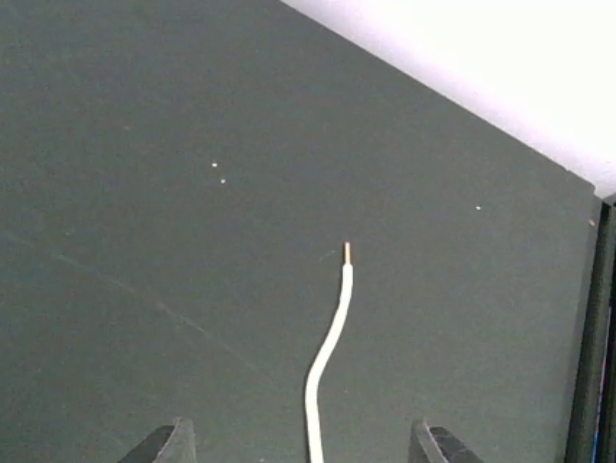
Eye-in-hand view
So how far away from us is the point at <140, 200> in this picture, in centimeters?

Roughly 33.3 cm.

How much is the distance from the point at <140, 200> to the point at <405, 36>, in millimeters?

About 328 mm, straight-line.

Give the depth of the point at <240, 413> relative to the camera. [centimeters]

It's roughly 27.4 cm from the lens.

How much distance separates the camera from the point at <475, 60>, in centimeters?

I'd estimate 53.2 cm.

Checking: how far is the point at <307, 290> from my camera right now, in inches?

The point at <307, 290> sits about 13.1 in away.

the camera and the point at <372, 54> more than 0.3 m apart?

Yes.

